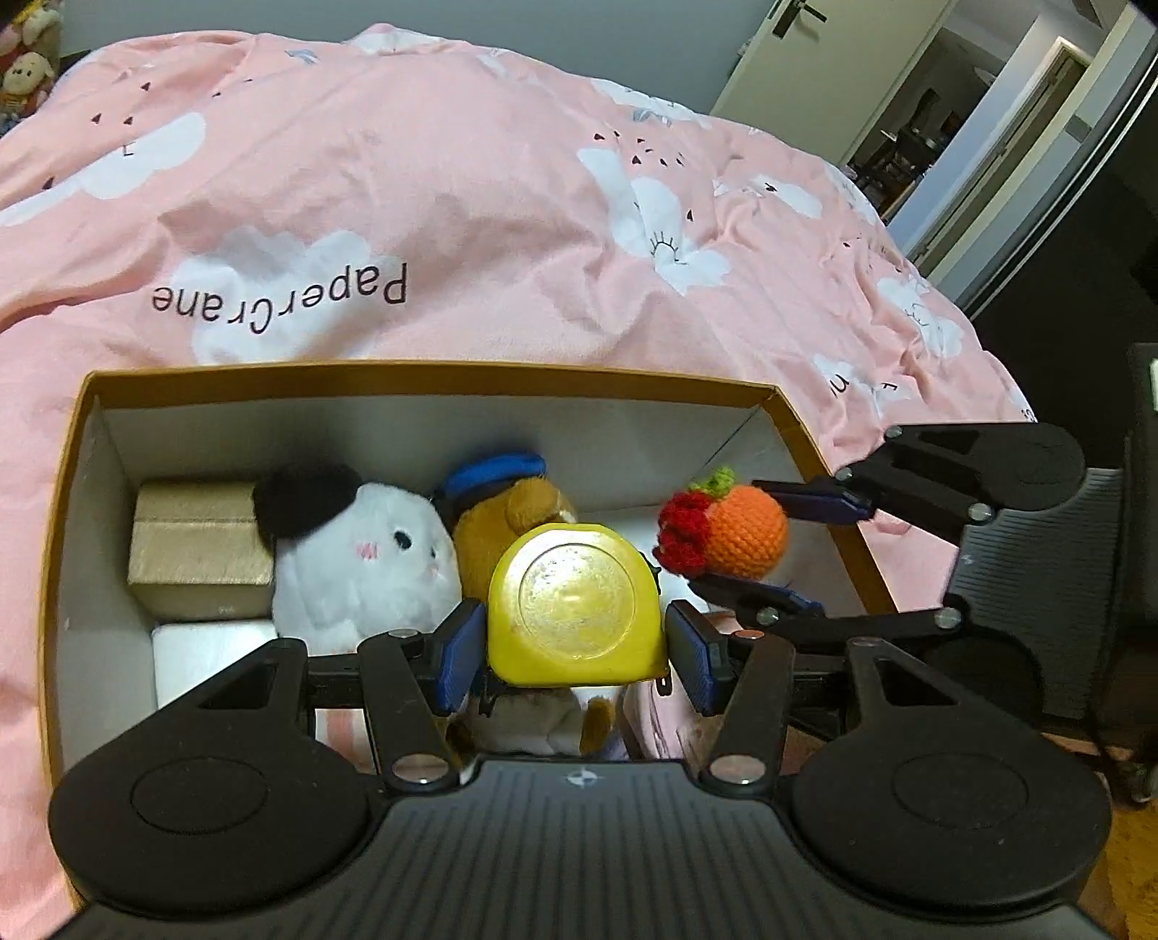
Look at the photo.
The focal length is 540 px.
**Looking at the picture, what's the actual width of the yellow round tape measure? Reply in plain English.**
I'd put it at 4.7 cm.

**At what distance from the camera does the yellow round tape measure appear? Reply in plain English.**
About 14.3 cm.

